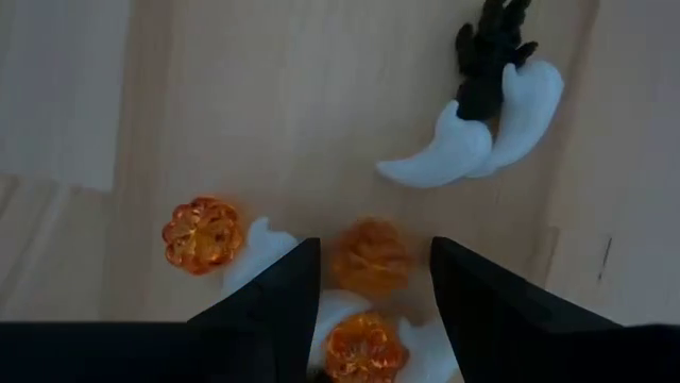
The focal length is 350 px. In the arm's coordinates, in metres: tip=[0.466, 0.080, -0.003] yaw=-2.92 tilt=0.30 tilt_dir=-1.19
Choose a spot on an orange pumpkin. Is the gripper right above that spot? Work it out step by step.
Orange pumpkin: at (369, 255)
Where the gripper would land: (374, 251)
Error right in the picture ≈ -0.002 m
Error up in the picture ≈ -0.001 m
Picture right, in the arm's axes = (cos(yaw), sin(yaw)) = (cos(-2.92), sin(-2.92)) = (-0.976, -0.220)
Picture up, in the arm's axes = (-sin(yaw), cos(yaw)) = (0.220, -0.976)
Move = error right × picture right + error up × picture up = -0.002 × (-0.976, -0.220) + (-0.001) × (0.220, -0.976) = (0.002, 0.001) m
New position = tip + move = (0.466, 0.080) + (0.002, 0.001) = (0.468, 0.081) m
Length of the move = √(0.002² + 0.001²) = 0.002 m
Lined up (within 0.02 m)? 0.002 < 0.02, so yes
